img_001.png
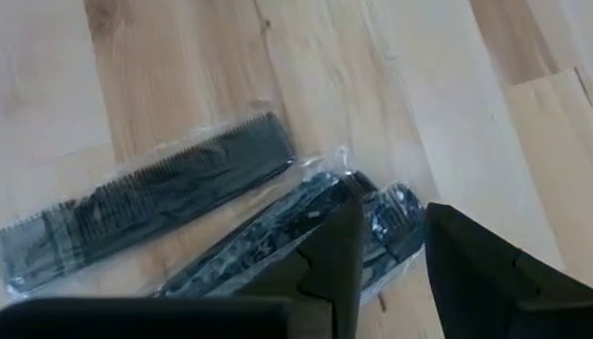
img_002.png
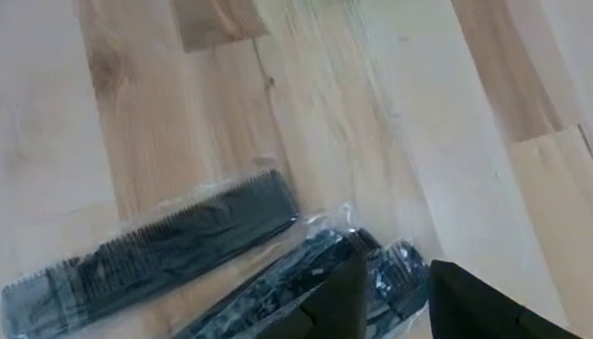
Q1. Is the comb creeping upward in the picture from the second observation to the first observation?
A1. yes

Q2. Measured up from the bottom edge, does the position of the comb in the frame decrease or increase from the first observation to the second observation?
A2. decrease

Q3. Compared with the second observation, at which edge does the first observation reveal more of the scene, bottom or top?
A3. bottom

